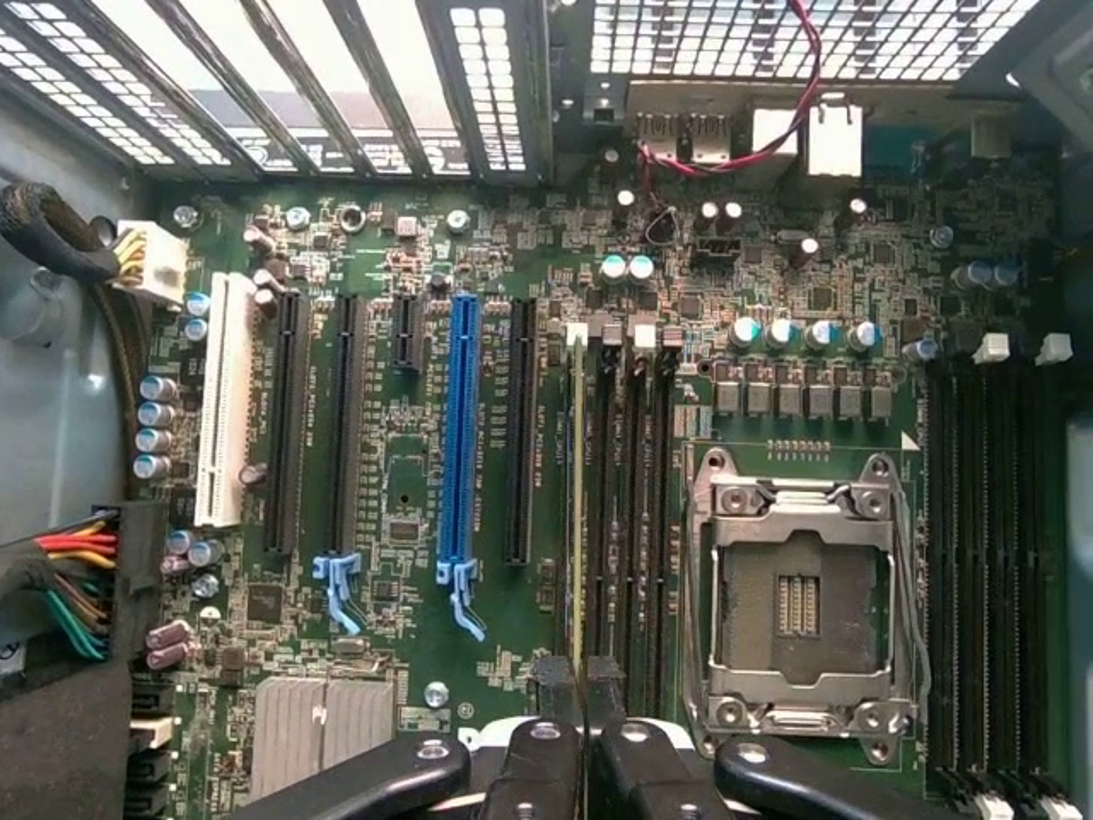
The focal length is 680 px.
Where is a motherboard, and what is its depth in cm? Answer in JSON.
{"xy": [472, 434], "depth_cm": 22.9}
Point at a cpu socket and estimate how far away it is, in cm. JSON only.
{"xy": [803, 588], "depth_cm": 22.5}
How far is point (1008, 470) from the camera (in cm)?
22.6
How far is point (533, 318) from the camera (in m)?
0.23
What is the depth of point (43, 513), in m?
0.20
